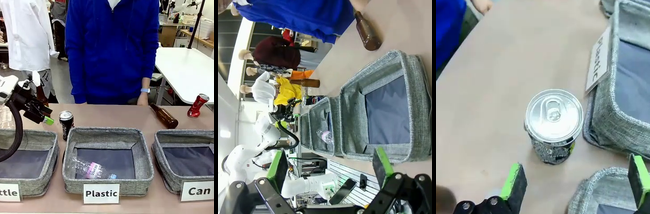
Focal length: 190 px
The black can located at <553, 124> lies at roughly 17 centimeters from the camera.
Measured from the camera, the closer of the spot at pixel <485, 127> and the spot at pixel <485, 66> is the spot at pixel <485, 127>.
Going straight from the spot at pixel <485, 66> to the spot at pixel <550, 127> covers 26 centimeters.
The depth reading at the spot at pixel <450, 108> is 33 centimeters.
